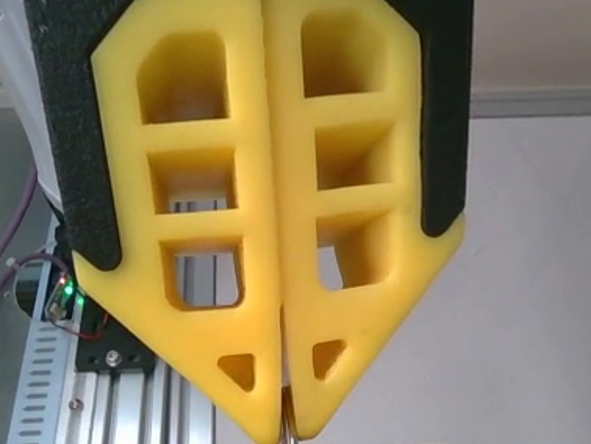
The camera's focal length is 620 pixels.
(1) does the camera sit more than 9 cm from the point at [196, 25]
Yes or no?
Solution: no
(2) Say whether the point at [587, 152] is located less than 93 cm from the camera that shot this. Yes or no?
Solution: yes
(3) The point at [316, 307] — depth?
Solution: 8.0 cm
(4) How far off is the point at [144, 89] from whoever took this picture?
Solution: 7.4 cm
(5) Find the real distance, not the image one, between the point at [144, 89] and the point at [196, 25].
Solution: 1.0 cm
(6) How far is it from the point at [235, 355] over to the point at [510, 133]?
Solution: 71.3 cm
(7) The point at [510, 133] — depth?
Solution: 73.3 cm
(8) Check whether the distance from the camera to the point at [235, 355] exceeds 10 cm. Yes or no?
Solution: no
